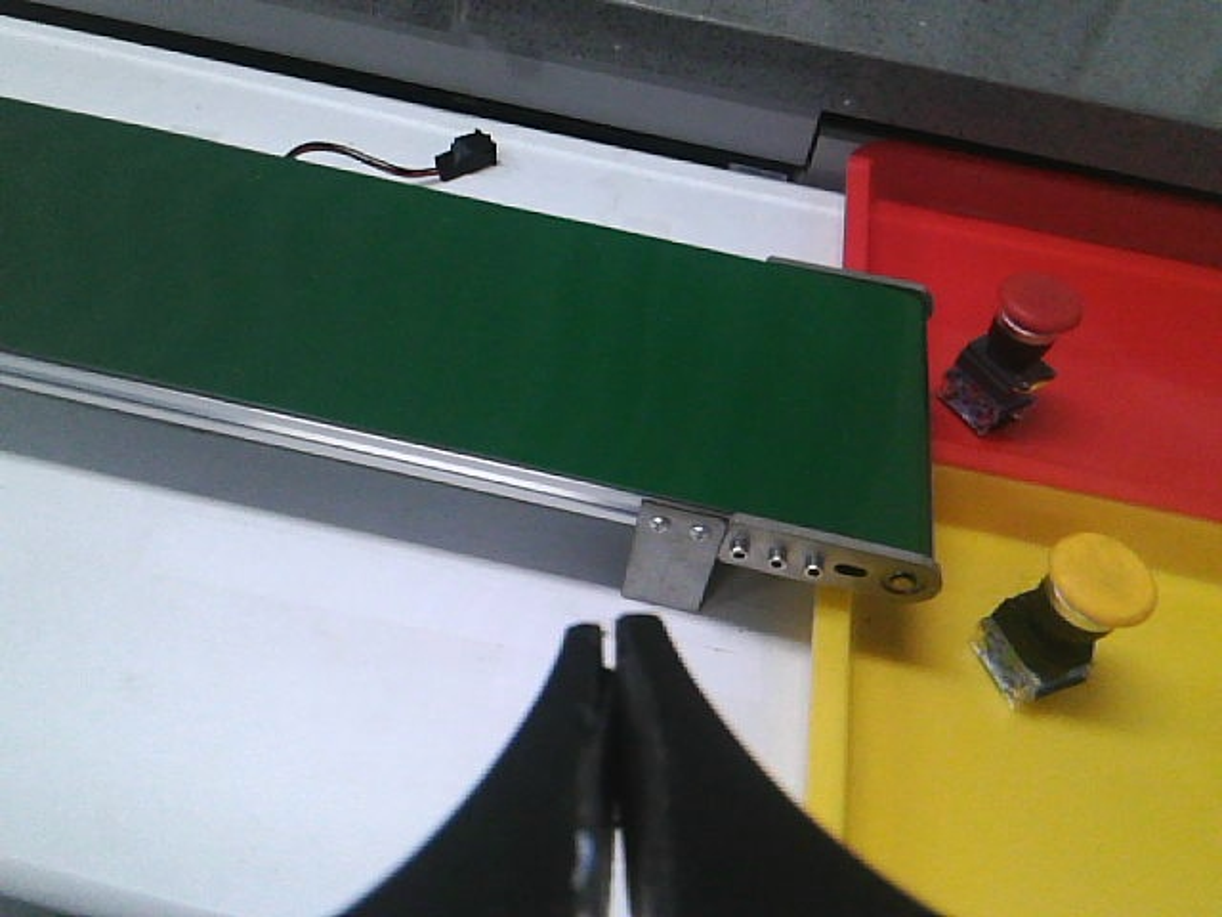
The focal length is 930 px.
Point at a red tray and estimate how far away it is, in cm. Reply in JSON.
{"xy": [1127, 428], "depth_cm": 48.4}
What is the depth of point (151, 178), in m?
0.431
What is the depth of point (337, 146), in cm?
56.7
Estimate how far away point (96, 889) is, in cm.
31.3
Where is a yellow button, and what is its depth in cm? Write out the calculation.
Pixel: (1104, 583)
Edges: (1051, 581), (1154, 581)
Size in pixels = 1154 − 1051 = 103 px
Actual size ≈ 3.6 cm
Depth = focal length × actual size / size in pixels = 930 × 3.6 / 103 = 32.5 cm
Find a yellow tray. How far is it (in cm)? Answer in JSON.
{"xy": [1072, 803], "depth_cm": 35.7}
